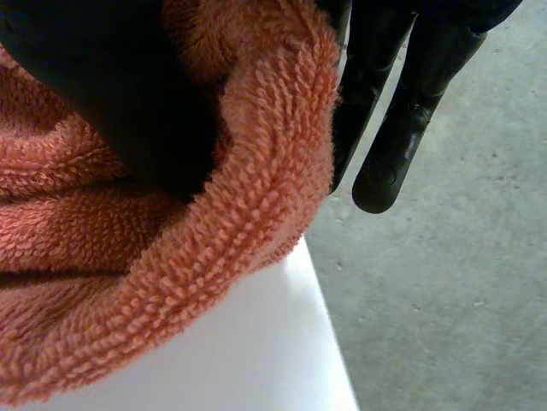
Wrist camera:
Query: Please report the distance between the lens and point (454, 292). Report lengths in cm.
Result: 58.4
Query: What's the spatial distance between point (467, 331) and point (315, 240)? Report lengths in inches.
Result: 13.5
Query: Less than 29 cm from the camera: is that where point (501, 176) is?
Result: no
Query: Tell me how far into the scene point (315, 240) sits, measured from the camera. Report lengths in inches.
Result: 21.4
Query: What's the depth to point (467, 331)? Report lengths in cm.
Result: 61.1
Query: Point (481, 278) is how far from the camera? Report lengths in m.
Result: 0.576
